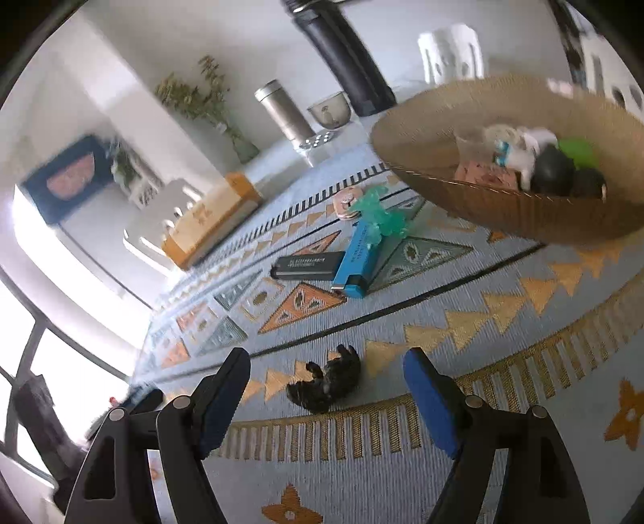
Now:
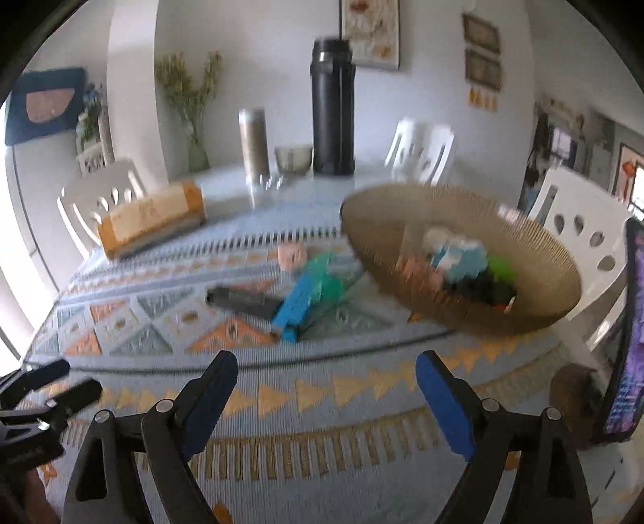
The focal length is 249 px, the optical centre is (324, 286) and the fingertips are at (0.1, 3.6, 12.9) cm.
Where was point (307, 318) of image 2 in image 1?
[372, 265]
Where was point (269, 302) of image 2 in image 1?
[329, 259]
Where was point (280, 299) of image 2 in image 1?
[341, 253]
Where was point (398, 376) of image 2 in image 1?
[485, 314]
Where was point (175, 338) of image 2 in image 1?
[248, 323]
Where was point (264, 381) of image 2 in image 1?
[333, 347]
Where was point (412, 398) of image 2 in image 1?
[502, 343]
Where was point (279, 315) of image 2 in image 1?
[339, 271]
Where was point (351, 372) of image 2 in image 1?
[428, 318]
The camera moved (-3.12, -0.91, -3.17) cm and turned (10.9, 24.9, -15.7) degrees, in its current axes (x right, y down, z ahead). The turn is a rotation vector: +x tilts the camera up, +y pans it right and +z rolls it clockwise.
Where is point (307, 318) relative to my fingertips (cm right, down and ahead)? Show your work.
Match in image 1: (372, 265)
Lens distortion: small
Corrected for the turn = (372, 265) rotated by (-10.9, -24.9, 15.7) degrees = (260, 312)
Shift in x = 260 − 307 = -47 px
Pixels from centre = 260 − 324 = -64 px
Depth = (focal length × move right − pixels from centre × move ahead) / shift = (249 × (-3.12) − (-64) × (-3.17)) / (-47) = (-776.88 − 202.88) / (-47) = -979.76 / (-47) = 20.8 cm
Right of the camera = (x − centre x) × depth / focal length = (307 − 324) × 20.8 / 249 = -1.4 cm
Down from the camera = (y − centre y) × depth / focal length = (318 − 286) × 20.8 / 249 = 2.7 cm
From the fingertips = (right, down, depth) − fingertips = (-1.4, 2.7, 20.8) − (0.1, 3.6, 12.9) = (-1.5, -0.9, 7.9) cm
Between the fingers? no
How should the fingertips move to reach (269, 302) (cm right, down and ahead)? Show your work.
Match in image 1: (329, 259)
Lens distortion: small
Corrected for the turn = (329, 259) rotated by (-10.9, -24.9, 15.7) degrees = (217, 293)
Shift in x = 217 − 269 = -52 px
Pixels from centre = 217 − 324 = -107 px
Depth = (focal length × move right − pixels from centre × move ahead) / shift = (249 × (-3.12) − (-107) × (-3.17)) / (-52) = (-776.88 − 339.19) / (-52) = -1116.07 / (-52) = 21.5 cm
Right of the camera ≈ -4.9 cm
Down from the camera ≈ 1.4 cm
From the fingertips = (right, down, depth) − fingertips = (-4.9, 1.4, 21.5) − (0.1, 3.6, 12.9) = (-5.0, -2.2, 8.6) cm
Between the fingers? no
